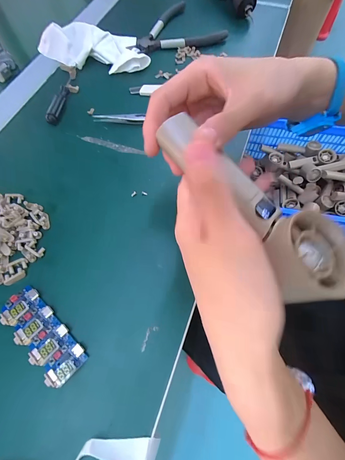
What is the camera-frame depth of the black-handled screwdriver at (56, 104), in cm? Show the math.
Edges: (66, 83), (52, 125)
Actual span parallel to the image plane ≈ 5.9 cm
Span in the image = √((66 − 52)² + (125 − 83)²) = 44 px
Focal length ≈ 230 px
Depth = focal length × actual span / span in the image = 230 × 5.9 / 44 = 30.8 cm
